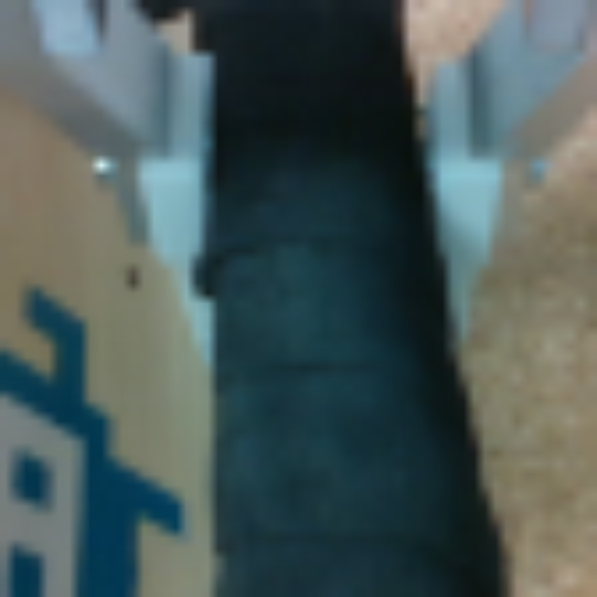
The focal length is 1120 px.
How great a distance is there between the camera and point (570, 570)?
250 mm

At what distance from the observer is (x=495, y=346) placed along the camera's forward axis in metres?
0.286

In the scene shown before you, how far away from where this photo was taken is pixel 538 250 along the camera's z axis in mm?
294

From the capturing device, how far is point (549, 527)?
0.257m

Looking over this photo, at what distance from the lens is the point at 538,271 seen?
0.290 m
